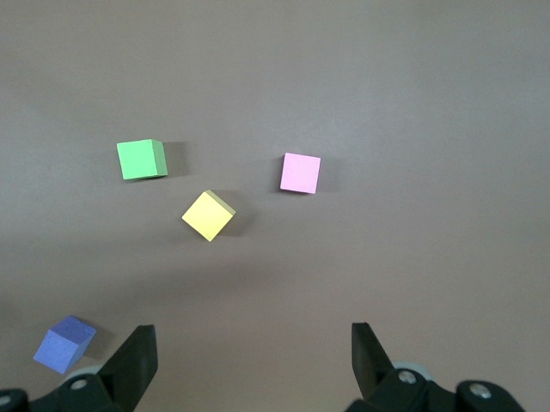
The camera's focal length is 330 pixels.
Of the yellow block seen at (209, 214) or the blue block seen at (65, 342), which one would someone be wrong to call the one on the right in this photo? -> the blue block
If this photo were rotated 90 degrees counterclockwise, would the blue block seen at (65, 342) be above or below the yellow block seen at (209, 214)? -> below
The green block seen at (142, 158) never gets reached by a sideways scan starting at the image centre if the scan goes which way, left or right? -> right
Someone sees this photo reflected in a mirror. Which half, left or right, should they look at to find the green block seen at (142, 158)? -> right
